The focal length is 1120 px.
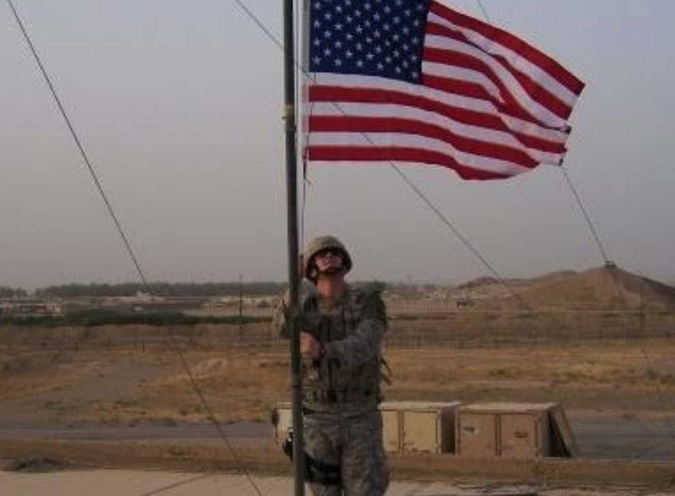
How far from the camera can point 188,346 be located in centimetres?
7494

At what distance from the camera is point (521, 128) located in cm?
689

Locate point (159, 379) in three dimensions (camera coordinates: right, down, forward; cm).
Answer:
(-786, 581, 4962)

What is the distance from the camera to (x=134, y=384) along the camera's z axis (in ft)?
156

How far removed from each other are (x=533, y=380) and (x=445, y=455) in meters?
33.9

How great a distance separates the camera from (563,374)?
145 ft

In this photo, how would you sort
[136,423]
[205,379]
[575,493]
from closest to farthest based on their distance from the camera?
[575,493] → [136,423] → [205,379]

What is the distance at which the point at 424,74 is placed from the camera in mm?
6469

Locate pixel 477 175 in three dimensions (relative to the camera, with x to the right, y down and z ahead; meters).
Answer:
(0.85, -0.44, 6.82)

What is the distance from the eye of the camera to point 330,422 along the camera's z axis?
5207mm

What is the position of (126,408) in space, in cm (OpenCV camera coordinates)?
(-683, 519, 3644)

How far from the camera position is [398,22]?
20.5ft

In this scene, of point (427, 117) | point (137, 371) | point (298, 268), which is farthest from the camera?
point (137, 371)

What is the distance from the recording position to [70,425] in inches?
1206

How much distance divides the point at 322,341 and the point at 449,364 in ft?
155

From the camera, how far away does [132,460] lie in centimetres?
998

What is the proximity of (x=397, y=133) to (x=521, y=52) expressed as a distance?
0.99m

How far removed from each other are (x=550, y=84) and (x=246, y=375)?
42096 millimetres

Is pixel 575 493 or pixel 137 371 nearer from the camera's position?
pixel 575 493

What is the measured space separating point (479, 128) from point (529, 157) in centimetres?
38

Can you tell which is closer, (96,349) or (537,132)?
(537,132)

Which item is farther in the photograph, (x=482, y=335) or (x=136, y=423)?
(x=482, y=335)

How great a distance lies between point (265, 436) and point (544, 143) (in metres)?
17.8
